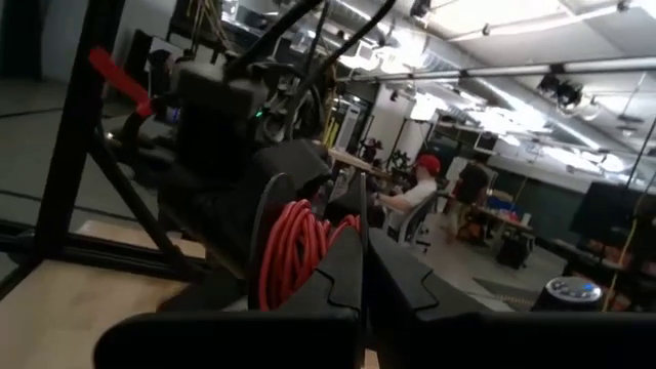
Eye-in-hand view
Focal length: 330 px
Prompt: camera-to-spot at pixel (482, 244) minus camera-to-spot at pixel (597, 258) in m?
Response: Approximately 3.45 m.

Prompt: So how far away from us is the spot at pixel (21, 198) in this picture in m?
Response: Approximately 2.29 m.

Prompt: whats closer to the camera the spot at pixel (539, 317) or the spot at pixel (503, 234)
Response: The spot at pixel (539, 317).

